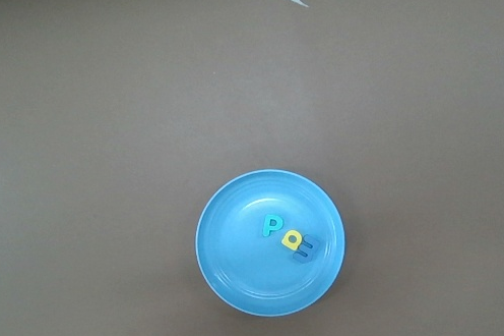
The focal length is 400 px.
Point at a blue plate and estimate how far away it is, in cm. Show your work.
Position in the image: (270, 230)
Edges: (195, 243), (343, 243)
Apparent span = 343 - 195 = 148 px
Physical span ~ 19.7 cm
Distance = focal length * physical span / apparent span = 400 * 19.7 / 148 = 53.2 cm
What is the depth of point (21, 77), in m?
0.515
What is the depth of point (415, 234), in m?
0.549
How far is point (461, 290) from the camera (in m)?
0.560
